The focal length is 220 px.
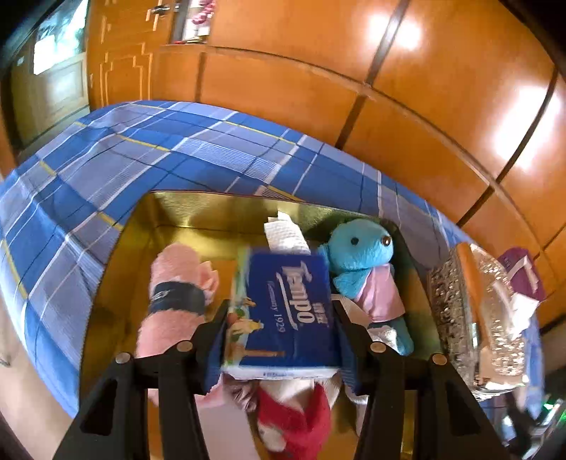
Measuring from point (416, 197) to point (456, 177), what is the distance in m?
0.125

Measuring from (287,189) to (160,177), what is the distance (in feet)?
0.600

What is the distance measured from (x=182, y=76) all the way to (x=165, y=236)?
509 mm

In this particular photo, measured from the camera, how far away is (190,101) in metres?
0.458

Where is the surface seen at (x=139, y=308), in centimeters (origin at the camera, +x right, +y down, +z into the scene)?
(-12.6, 5.5, 15.8)

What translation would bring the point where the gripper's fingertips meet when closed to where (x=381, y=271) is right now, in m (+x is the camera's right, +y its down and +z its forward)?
(0.095, -0.011, 0.060)

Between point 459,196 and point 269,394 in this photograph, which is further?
point 459,196

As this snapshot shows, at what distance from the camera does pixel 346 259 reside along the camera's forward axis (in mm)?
194

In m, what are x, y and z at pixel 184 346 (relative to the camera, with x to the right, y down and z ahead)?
(-0.038, 0.039, 0.073)

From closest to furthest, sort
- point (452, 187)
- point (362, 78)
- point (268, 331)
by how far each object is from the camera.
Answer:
point (268, 331), point (362, 78), point (452, 187)

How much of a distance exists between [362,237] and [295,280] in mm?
109

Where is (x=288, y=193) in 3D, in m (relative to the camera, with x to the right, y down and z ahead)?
(0.010, -0.073, 0.290)

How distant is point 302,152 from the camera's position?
1.220 feet

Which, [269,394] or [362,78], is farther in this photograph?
[362,78]

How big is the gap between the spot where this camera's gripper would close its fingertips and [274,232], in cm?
8.9

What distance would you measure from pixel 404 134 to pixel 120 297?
52.8 centimetres

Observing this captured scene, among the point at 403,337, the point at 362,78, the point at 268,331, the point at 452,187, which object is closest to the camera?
the point at 268,331

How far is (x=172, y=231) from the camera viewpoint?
0.211 m

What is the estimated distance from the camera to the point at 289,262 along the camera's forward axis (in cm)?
11.5

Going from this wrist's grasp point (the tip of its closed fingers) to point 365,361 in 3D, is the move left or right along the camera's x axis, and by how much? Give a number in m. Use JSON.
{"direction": "right", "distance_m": 0.032}

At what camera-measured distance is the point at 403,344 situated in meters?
0.162

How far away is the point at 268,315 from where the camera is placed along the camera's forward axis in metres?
0.096

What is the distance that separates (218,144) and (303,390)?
0.364 m

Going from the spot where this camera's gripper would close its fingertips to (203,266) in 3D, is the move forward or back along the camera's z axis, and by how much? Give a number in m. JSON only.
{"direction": "forward", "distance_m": 0.037}

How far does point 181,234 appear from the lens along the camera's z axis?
0.213m

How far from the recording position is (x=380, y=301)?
0.182m

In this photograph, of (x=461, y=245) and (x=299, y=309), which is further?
(x=461, y=245)
